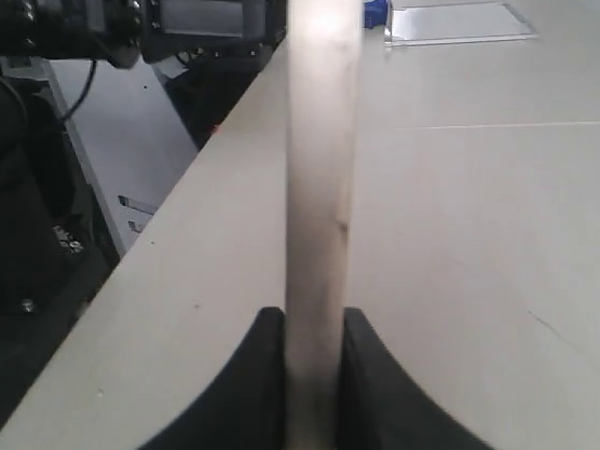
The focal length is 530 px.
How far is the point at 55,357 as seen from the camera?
383 mm

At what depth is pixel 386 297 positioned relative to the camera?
403 mm

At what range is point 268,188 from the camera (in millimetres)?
570

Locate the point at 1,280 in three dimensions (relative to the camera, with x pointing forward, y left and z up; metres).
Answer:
(0.379, 0.207, -0.038)

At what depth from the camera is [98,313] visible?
1.374 feet

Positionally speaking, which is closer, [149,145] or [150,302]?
[150,302]

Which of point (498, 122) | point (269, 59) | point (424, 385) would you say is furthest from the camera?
point (269, 59)

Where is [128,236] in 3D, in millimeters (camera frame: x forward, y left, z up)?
(1334, 424, -29)

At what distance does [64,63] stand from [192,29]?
1.01m

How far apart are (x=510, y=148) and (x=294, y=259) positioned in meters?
0.57

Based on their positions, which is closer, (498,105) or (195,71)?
(498,105)

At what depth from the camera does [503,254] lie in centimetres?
43.3

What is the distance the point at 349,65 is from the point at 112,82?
123.0cm

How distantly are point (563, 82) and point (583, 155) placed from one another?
250mm

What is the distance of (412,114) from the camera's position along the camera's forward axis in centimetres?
71.2

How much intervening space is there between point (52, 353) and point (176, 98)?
35.85 inches

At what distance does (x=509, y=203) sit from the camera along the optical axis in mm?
496

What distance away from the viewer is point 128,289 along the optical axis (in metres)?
0.44

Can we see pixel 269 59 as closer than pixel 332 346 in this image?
No

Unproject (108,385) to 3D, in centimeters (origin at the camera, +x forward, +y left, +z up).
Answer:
(35.7, 12.5, -10.5)

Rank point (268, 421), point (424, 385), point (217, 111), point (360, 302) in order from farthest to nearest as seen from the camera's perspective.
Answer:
point (217, 111)
point (360, 302)
point (424, 385)
point (268, 421)

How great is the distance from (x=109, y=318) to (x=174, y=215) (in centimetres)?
15.0

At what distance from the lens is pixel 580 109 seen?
2.193 feet
